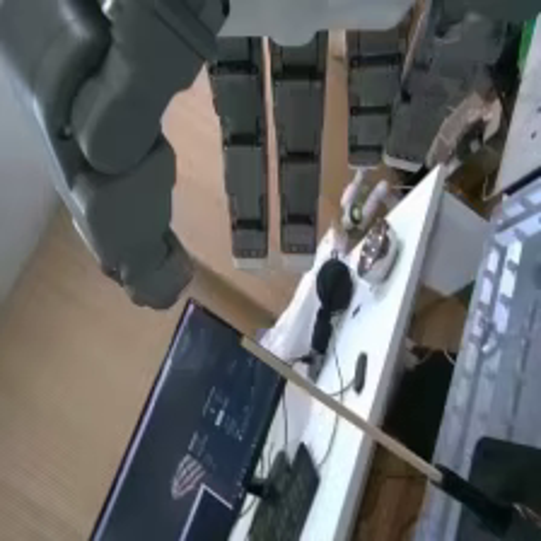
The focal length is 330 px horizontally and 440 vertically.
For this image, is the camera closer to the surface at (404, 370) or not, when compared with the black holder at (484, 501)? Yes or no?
No
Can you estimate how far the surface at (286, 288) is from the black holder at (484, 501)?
Approximately 95.5 inches
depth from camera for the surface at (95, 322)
Approximately 100.8 inches
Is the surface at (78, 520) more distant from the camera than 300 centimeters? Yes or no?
No
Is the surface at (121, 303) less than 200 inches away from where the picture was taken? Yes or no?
Yes
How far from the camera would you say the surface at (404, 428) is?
Approximately 38.5 inches
